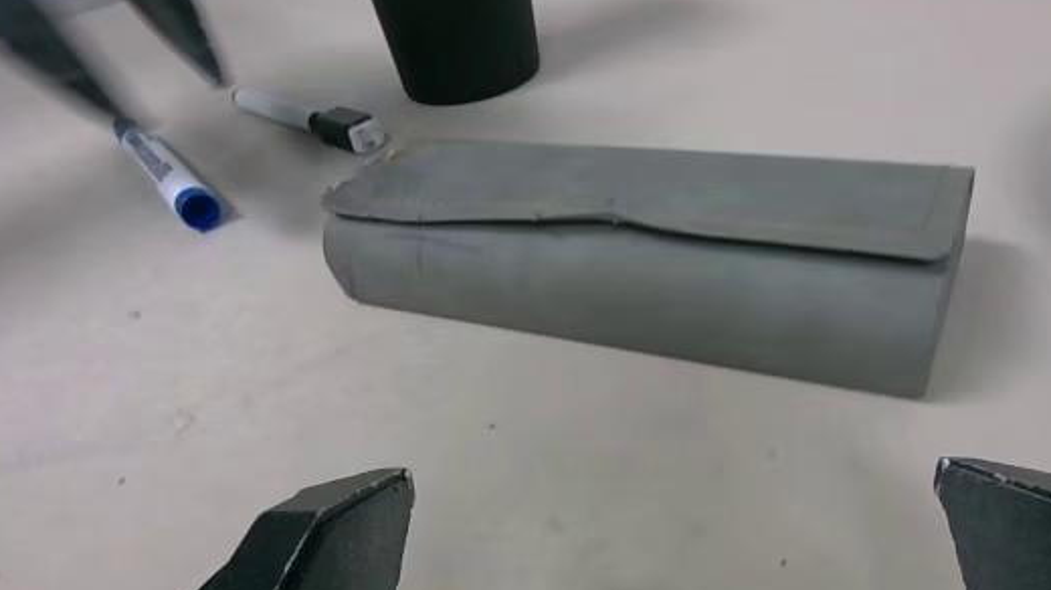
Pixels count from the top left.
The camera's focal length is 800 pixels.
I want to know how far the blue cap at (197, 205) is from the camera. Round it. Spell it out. eleven inches
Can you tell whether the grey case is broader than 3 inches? no
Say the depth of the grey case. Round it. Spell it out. six inches
